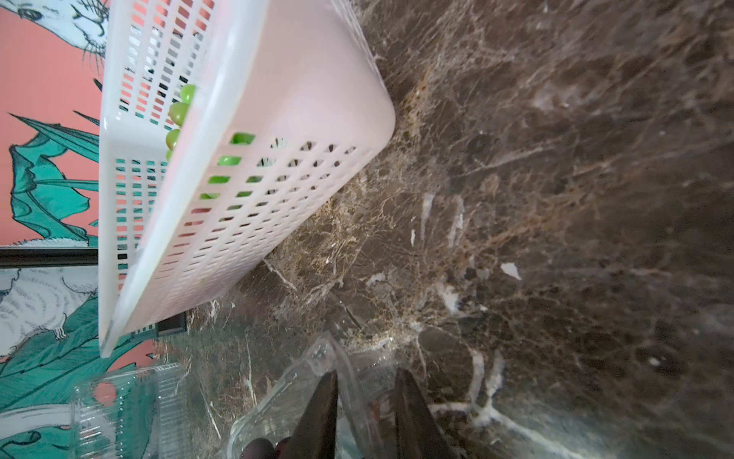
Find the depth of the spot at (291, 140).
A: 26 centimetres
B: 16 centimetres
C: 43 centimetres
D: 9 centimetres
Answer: D
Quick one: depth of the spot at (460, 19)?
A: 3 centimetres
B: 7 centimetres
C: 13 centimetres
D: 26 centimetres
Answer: C
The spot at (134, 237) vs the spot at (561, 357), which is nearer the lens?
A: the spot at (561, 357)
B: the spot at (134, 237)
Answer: A
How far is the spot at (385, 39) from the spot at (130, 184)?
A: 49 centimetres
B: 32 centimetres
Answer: B
